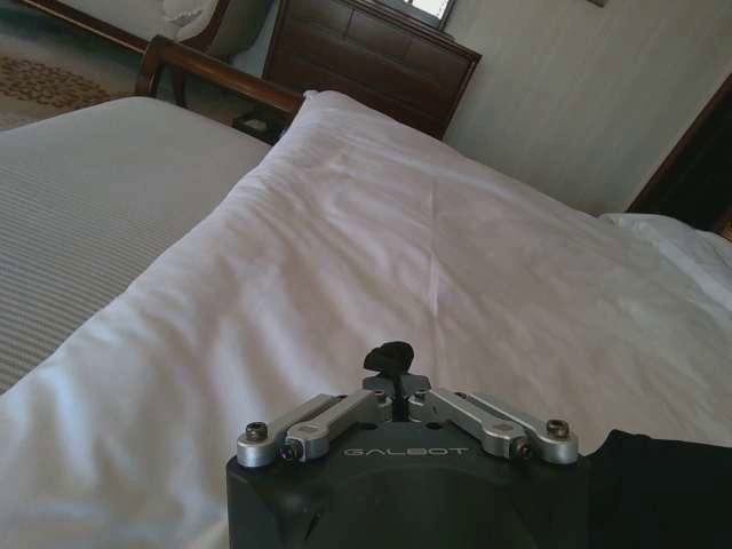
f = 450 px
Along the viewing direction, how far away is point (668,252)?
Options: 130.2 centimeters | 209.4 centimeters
130.2 centimeters
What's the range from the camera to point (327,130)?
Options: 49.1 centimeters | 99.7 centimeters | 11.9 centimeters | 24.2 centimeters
99.7 centimeters
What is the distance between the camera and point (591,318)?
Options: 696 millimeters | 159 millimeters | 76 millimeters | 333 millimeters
696 millimeters
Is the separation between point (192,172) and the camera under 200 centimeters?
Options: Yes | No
Yes
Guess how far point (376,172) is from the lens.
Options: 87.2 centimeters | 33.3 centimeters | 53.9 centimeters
87.2 centimeters
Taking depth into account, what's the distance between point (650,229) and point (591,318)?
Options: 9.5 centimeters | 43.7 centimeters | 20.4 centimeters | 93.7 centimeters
93.7 centimeters
